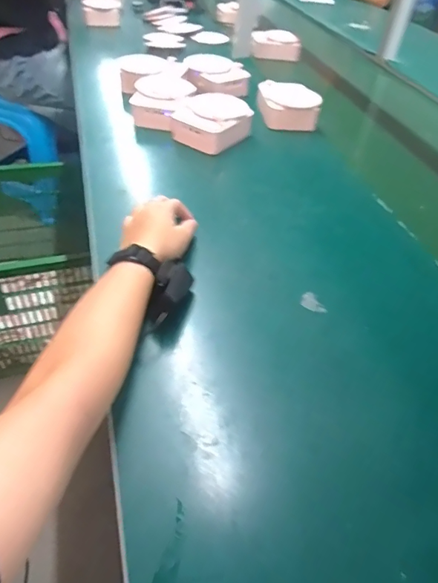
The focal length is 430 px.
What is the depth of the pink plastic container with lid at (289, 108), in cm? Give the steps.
Opposite edges: (257, 102), (322, 102)
Real size ≈ 12.7 cm
Size in the image = 322 - 257 = 65 px
Distance from the camera = focal length × real size / size in the image = 430 × 12.7 / 65 = 84.0 cm
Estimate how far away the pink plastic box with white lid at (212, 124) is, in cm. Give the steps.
Opposite edges: (170, 124), (251, 124)
Real size ≈ 14.4 cm
Size in the image = 251 - 170 = 81 px
Distance from the camera = focal length × real size / size in the image = 430 × 14.4 / 81 = 76.4 cm
